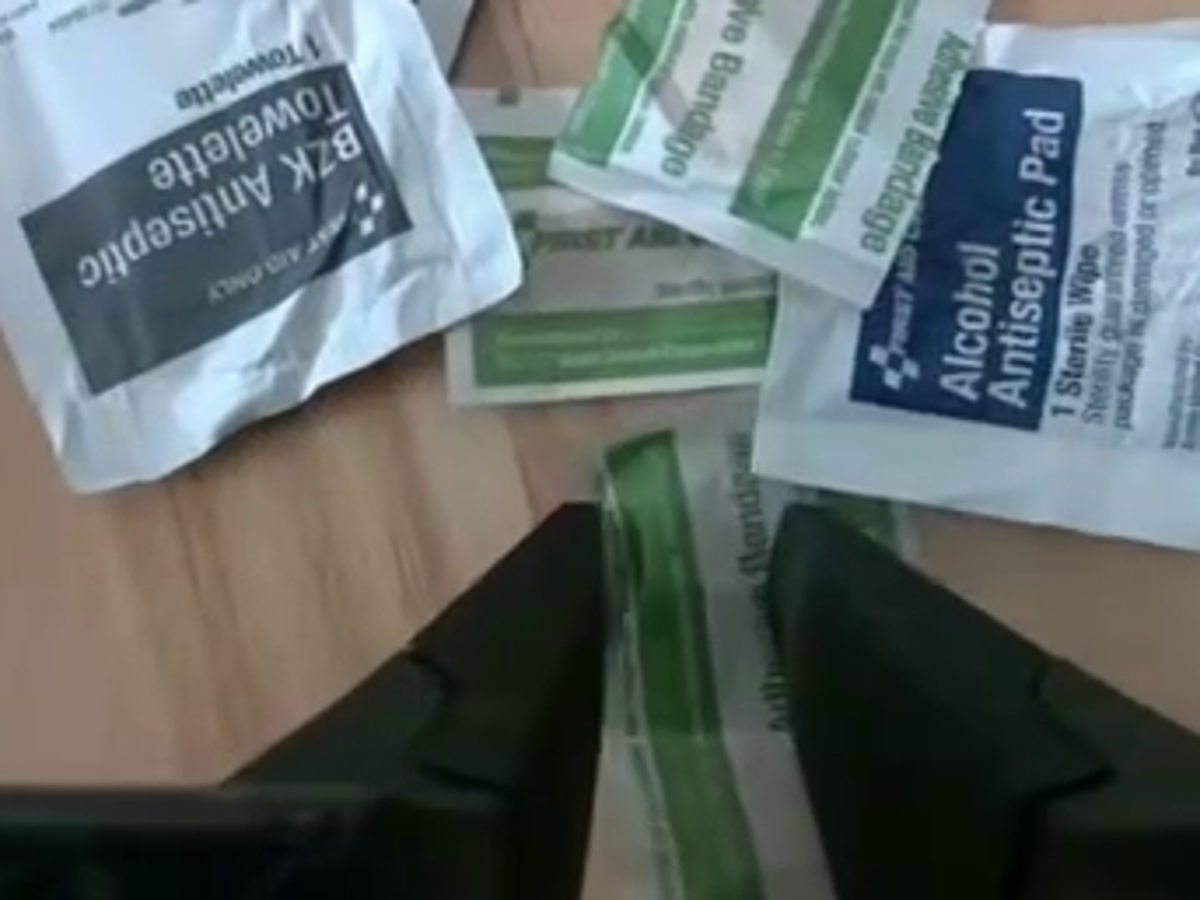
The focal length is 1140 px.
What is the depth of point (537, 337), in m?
0.113
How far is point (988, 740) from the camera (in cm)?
6.5
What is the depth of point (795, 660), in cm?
9.8
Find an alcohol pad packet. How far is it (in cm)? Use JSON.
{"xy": [1054, 271], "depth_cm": 10.8}
